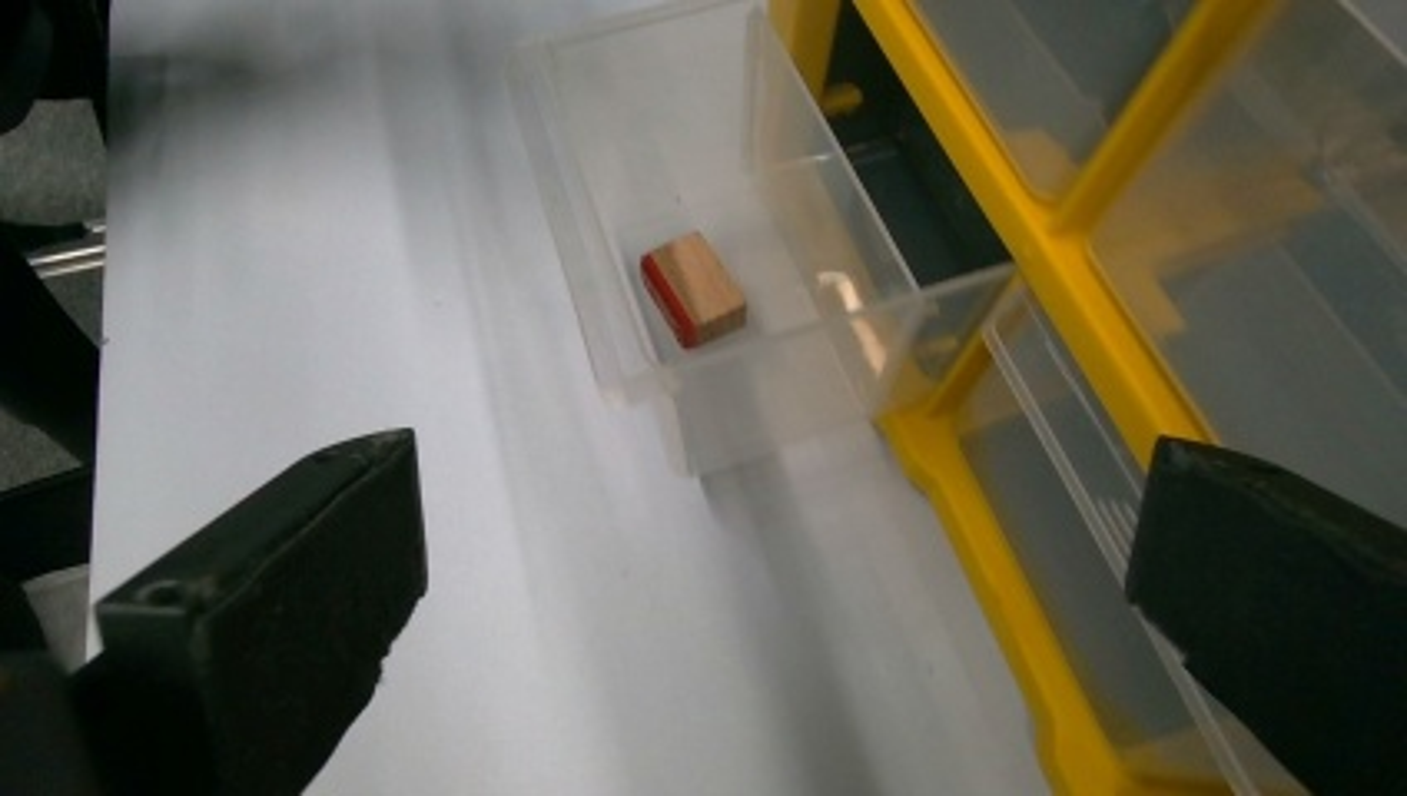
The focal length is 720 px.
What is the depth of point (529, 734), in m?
0.224
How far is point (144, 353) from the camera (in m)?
0.278
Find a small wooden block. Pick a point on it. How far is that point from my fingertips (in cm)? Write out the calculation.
Where the fingertips would meet: pixel (759, 440), depth ≈ 11.2 cm
Small wooden block: pixel (695, 293), depth ≈ 24.9 cm
Forward = object depth - fingertip depth = 24.9 - 11.2 = 13.7 cm
Right of the fingertips ≈ -1.1 cm
Down from the fingertips ≈ -4.2 cm
Distance = √(forward² + right² + down²) = √(13.7² + (-1.1)² + (-4.2)²) = 14.4 cm
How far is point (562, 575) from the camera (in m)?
0.245
